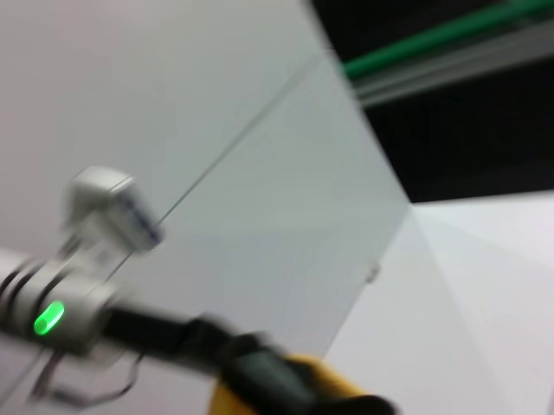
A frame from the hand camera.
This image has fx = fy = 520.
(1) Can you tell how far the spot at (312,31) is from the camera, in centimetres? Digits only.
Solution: 91.7
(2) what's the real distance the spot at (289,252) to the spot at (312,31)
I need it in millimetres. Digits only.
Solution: 386
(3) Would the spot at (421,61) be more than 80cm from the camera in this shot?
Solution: yes
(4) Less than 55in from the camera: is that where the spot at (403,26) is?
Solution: no
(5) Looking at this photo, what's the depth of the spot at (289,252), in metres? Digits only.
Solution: 0.878
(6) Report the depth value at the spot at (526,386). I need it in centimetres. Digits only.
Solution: 70.5
